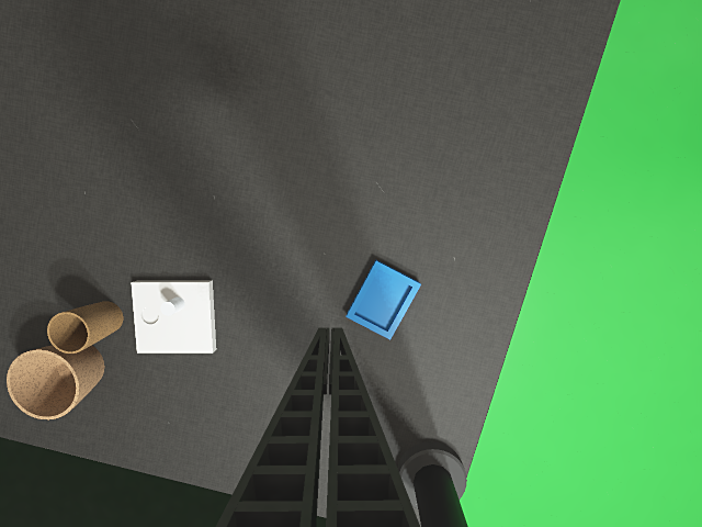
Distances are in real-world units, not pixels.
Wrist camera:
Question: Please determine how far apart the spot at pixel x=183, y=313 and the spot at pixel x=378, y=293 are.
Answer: 9.8 in

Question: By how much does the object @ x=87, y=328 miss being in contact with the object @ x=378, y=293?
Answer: 11.5 in

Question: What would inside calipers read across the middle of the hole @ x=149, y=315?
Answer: 0.9 in

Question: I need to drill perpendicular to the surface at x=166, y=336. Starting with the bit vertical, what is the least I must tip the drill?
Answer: 0 degrees

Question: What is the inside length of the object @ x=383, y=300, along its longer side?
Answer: 2.5 in

